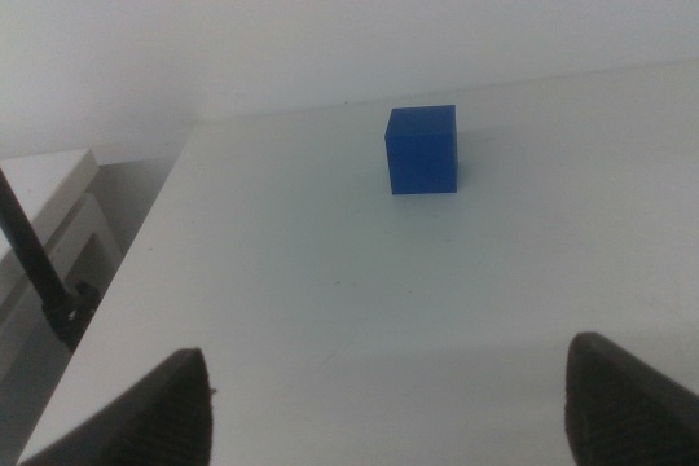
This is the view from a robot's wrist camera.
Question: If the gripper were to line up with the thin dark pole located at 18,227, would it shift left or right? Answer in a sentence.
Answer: From the hand's current position, the thin dark pole located at 18,227 is to the left.

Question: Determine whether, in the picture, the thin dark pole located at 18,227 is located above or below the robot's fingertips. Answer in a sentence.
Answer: The thin dark pole located at 18,227 appears above the robot's fingertips in the picture.

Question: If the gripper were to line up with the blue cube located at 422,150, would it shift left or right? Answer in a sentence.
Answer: From the hand's current position, the blue cube located at 422,150 is to the right.

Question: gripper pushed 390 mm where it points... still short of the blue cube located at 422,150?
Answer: no

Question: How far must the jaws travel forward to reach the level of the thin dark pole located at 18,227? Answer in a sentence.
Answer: Ignoring sideways offset, the thin dark pole located at 18,227 is ahead of the fingertips along the gripper's axis by 28.8 cm.

